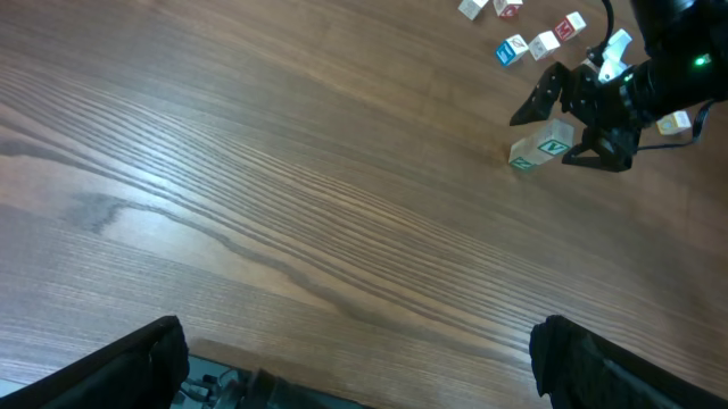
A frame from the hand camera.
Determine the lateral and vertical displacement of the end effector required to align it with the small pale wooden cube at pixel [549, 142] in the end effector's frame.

Shift 230 millimeters right and 59 millimeters down.

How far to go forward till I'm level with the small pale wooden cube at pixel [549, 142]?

Around 375 millimeters to go.

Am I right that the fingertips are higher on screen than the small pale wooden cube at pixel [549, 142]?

No.

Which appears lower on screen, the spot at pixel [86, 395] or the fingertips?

The spot at pixel [86, 395] is lower in the frame.

